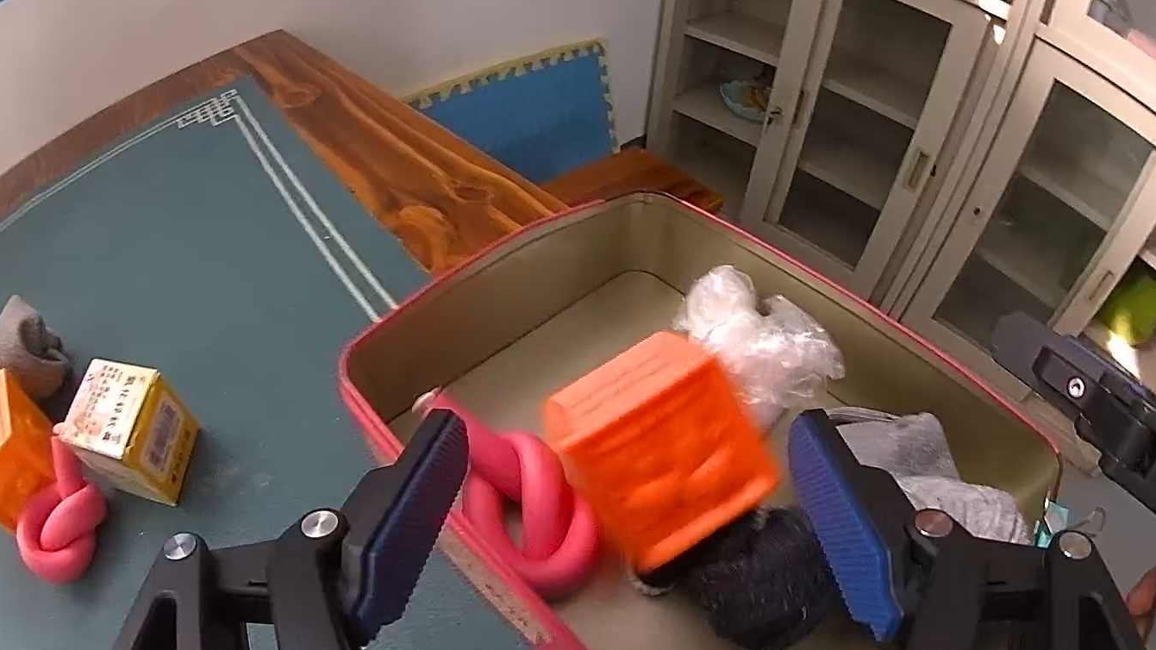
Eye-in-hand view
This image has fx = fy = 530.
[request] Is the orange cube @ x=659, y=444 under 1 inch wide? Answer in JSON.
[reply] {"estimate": false}
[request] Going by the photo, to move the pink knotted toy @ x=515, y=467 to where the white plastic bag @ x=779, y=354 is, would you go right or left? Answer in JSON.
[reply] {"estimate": "right"}
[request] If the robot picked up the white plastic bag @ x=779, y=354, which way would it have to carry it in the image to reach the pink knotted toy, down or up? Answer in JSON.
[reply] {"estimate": "down"}
